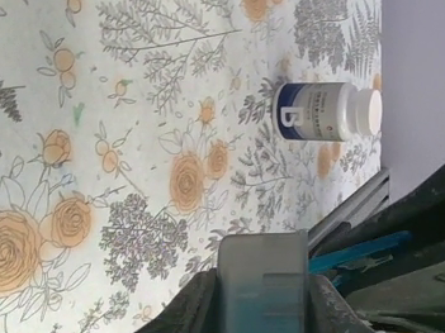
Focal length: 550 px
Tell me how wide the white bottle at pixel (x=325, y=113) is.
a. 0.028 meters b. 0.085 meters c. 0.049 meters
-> c. 0.049 meters
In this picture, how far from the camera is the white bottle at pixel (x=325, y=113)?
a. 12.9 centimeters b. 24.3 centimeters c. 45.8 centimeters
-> c. 45.8 centimeters
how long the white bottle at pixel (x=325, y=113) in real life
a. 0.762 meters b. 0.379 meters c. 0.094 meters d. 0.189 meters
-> c. 0.094 meters
